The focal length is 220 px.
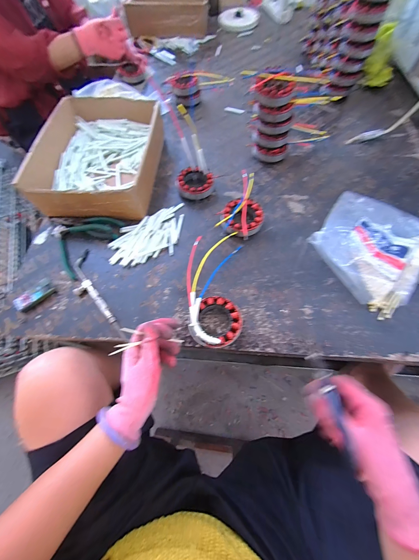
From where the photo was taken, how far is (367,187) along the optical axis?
1.739 feet

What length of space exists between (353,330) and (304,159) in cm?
44.3

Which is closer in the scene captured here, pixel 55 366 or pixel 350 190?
pixel 55 366

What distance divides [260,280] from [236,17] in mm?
1177

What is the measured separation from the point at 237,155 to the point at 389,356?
1.853 feet

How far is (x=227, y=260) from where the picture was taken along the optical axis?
448 mm

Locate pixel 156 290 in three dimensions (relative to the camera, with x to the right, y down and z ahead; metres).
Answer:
(-0.103, 0.019, 0.427)

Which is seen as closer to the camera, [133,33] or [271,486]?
[271,486]

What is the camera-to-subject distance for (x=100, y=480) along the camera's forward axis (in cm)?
28.7

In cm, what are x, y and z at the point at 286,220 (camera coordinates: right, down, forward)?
(17.5, -13.6, 50.2)

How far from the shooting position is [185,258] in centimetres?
45.6

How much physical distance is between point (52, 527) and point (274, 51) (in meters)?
1.329

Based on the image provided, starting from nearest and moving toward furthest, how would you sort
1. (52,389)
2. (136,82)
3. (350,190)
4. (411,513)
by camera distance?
(411,513), (52,389), (350,190), (136,82)

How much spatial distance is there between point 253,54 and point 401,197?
2.452ft

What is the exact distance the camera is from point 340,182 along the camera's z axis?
1.779 ft

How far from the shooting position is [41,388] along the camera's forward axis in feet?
1.037

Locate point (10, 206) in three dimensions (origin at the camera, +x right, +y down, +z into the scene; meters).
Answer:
(-0.753, -0.277, 0.835)

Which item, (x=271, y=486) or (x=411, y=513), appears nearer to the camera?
(x=411, y=513)

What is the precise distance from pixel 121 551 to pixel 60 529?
0.301 feet

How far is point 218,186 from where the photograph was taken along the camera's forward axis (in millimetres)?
541

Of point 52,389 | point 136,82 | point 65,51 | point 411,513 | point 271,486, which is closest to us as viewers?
point 411,513

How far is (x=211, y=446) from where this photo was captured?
750mm

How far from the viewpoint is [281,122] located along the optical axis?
0.501m
